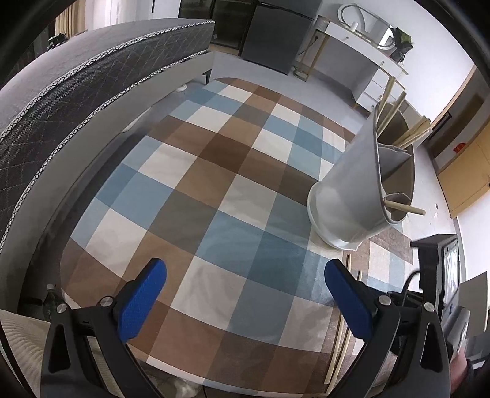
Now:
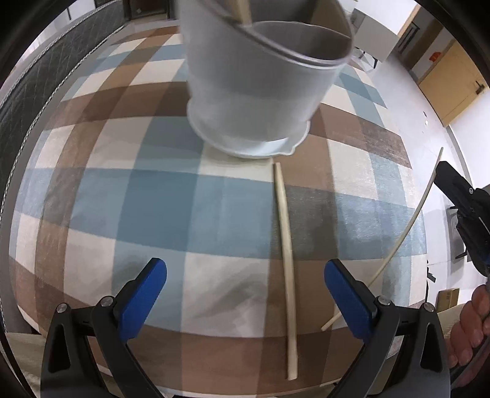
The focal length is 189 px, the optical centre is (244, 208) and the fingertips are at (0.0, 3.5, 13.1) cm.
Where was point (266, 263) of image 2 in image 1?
[331, 309]
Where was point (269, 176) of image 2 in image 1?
[341, 261]
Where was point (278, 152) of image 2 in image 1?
[350, 248]
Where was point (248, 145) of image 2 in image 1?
[336, 240]
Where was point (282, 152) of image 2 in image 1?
[352, 249]
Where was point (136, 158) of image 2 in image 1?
[266, 223]
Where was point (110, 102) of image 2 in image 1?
[237, 156]
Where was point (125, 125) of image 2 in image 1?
[254, 188]
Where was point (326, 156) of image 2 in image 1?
[368, 252]
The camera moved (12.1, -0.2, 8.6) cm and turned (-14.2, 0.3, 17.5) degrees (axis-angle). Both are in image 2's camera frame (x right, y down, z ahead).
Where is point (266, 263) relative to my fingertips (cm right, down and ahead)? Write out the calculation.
Same point in image 1: (331, 309)
Lens distortion: too large to triangulate
Depth by eye ~ 13.8 cm
Right of the camera = (x - centre x) * depth / focal length = (266 - 244) * 13.8 / 189 = 1.6 cm
Down from the camera = (y - centre y) * depth / focal length = (263 - 208) * 13.8 / 189 = 4.0 cm
Offset = (right, down, depth) - fingertips = (1.6, 4.0, 13.8) - (0.0, 3.5, 13.1) = (1.6, 0.5, 0.7) cm
Between the fingers? maybe
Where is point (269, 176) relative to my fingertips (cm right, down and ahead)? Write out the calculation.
Same point in image 1: (341, 261)
Lens distortion: too large to triangulate
Depth by eye ~ 15.9 cm
Right of the camera = (x - centre x) * depth / focal length = (269 - 244) * 15.9 / 189 = 2.1 cm
Down from the camera = (y - centre y) * depth / focal length = (176 - 208) * 15.9 / 189 = -2.7 cm
Offset = (right, down, depth) - fingertips = (2.1, -2.7, 15.9) - (0.0, 3.5, 13.1) = (2.1, -6.2, 2.8) cm
Between the fingers? no
